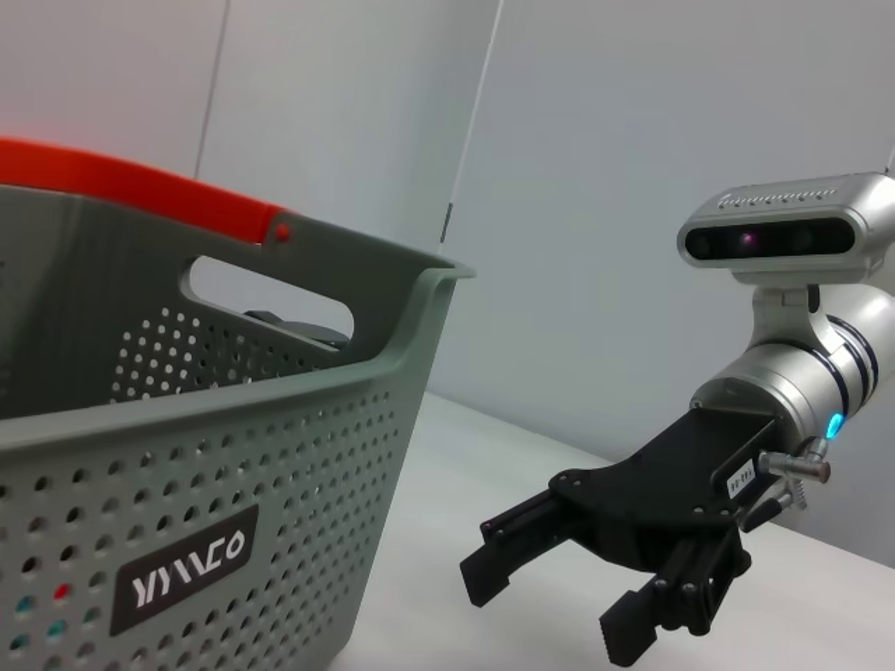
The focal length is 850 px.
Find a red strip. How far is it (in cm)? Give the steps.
Position in the image: (141, 183)
Edges: (134, 207), (144, 165)
Size in the image = √((144 − 134)² + (207 − 165)²) = 43 px
Actual size ≈ 2.4 cm
Distance = focal length × actual size ÷ size in the image = 850 × 2.4 ÷ 43 = 47.4 cm
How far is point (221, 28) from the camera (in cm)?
55.5
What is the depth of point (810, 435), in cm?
40.6
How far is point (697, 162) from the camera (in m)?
0.83
